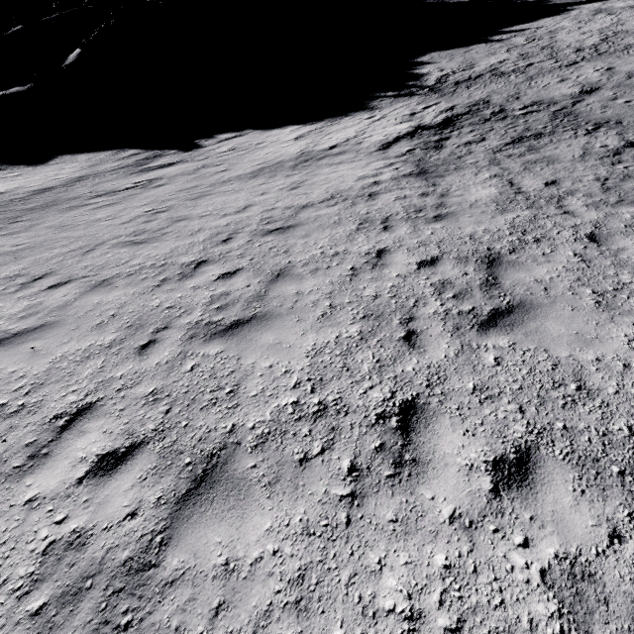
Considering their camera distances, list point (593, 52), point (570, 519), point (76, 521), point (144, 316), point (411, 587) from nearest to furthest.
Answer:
point (411, 587)
point (570, 519)
point (76, 521)
point (144, 316)
point (593, 52)

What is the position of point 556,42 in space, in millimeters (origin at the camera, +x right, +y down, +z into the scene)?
(19020, -21856, 25203)

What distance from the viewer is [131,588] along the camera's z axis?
254 cm

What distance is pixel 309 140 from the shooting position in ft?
59.6

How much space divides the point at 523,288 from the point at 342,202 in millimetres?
6103

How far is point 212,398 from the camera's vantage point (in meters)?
4.07

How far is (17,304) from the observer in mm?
6793

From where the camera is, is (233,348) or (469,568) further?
(233,348)

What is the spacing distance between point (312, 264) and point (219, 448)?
14.0 ft

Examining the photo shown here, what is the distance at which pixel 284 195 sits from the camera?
1119cm

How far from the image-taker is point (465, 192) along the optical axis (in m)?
9.24

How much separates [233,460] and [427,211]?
7.68 metres

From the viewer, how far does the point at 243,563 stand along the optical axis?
2598 millimetres

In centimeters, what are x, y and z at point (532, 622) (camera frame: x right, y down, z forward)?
(145, 206, 214)

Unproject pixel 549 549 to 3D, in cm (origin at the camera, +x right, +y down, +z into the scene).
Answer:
(180, 180, 246)

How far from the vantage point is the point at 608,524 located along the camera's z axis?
255cm

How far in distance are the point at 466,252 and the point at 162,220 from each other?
367 inches

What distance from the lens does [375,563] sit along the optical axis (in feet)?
8.20

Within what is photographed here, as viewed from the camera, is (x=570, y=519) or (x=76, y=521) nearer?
(x=570, y=519)

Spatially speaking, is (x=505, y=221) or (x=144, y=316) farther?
(x=505, y=221)

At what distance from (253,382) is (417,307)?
284 cm

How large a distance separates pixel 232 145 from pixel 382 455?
22.1 m

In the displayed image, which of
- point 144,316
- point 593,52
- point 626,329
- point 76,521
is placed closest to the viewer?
point 76,521
